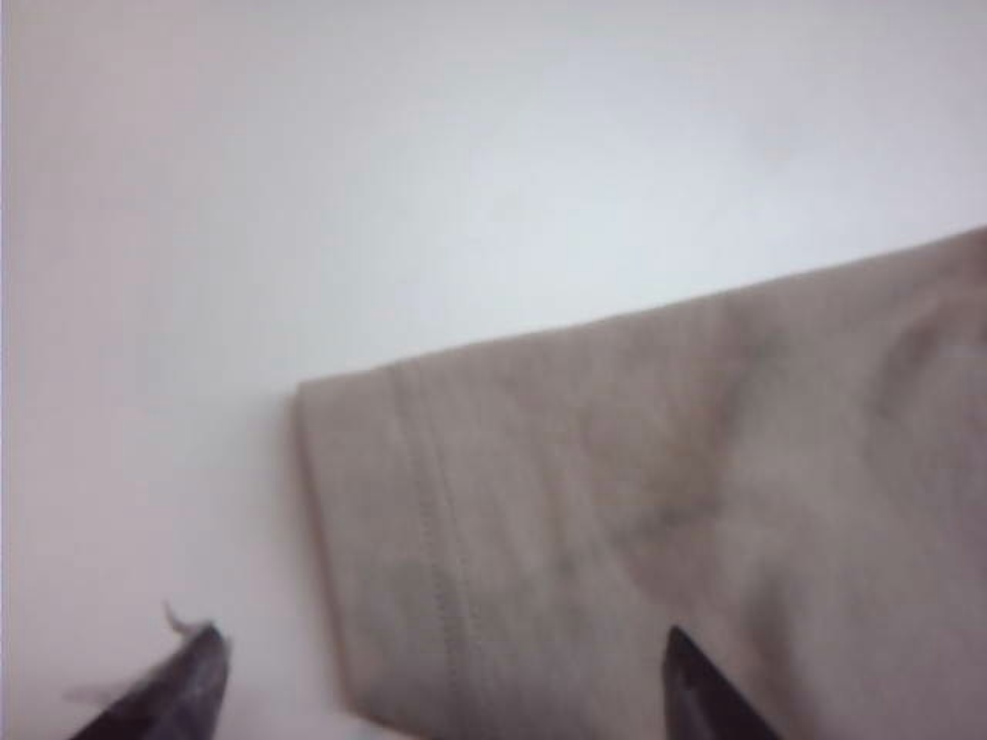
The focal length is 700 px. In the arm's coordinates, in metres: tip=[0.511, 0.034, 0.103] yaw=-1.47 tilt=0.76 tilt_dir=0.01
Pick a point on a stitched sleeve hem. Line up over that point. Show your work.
Stitched sleeve hem: pixel (440, 569)
Going straight down, the gripper lands at: (437, 612)
Error right in the picture ≈ 0.000 m
Error up in the picture ≈ 0.008 m
Picture right, in the arm's axes = (cos(yaw), sin(yaw)) = (cos(-1.47), sin(-1.47)) = (0.101, -0.995)
Picture up, in the arm's axes = (-sin(yaw), cos(yaw)) = (0.995, 0.101)
Move = error right * picture right + error up * picture up = 0.000 * (0.101, -0.995) + 0.008 * (0.995, 0.101) = (0.008, 0.001) m
Goal = tip + move = (0.511, 0.034) + (0.008, 0.001) = (0.519, 0.035) m
Distance to move = sqrt(0.008^2 + 0.001^2) = 0.008 m
Lined up already (within 0.02 m)? 0.008 < 0.02, so yes
